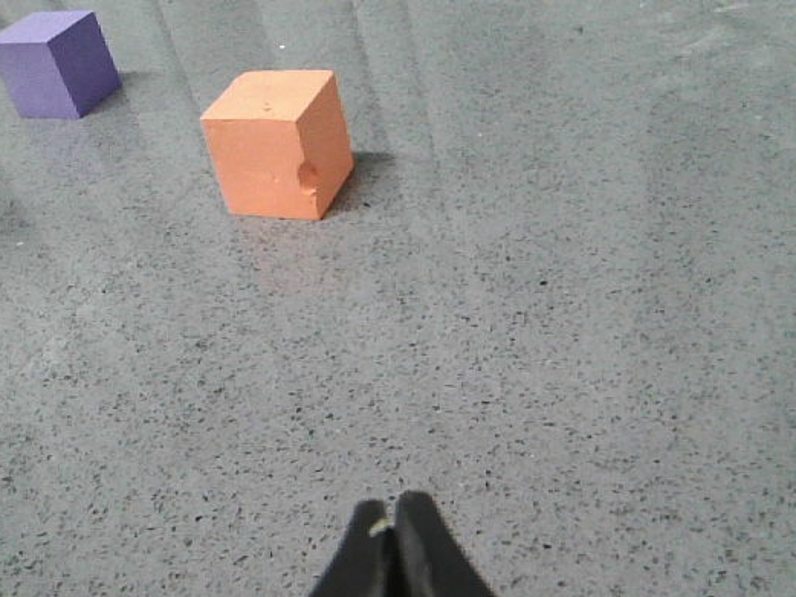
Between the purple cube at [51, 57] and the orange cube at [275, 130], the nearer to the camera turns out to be the orange cube.
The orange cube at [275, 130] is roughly 79 millimeters across.
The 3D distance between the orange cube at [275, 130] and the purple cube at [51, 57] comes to 274 millimeters.
